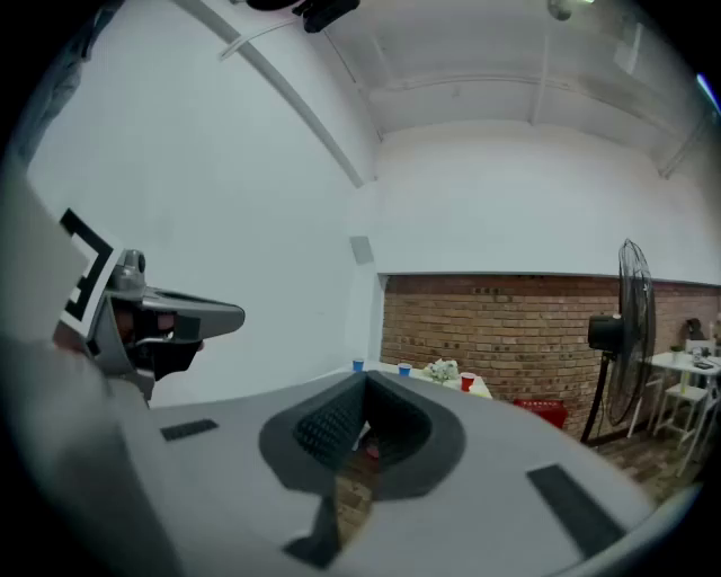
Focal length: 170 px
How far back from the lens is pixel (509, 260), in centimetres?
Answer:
93.6 centimetres.
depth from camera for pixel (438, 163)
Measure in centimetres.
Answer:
124.8 centimetres.
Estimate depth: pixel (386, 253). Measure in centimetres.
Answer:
129.6 centimetres.
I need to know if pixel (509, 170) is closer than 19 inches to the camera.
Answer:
No.
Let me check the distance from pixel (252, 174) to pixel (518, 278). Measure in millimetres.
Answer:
1702 millimetres.
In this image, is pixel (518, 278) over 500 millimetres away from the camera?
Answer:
Yes.
